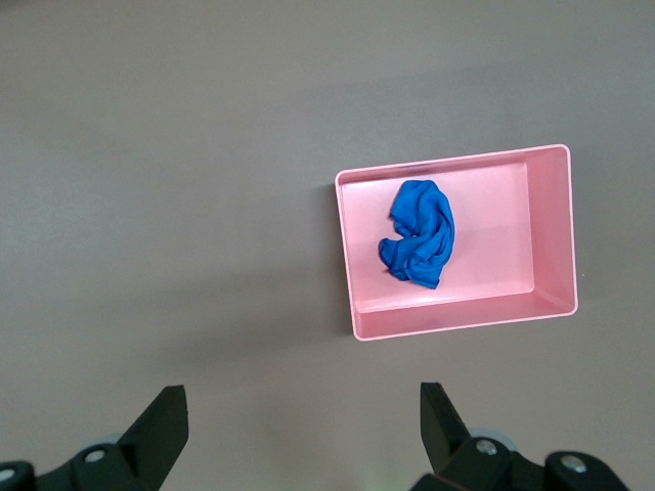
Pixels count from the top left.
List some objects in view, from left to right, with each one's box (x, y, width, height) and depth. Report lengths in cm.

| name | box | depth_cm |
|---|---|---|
| pink plastic tray | [336, 145, 241, 196] | 64.7 |
| blue cloth | [379, 180, 75, 109] | 59.8 |

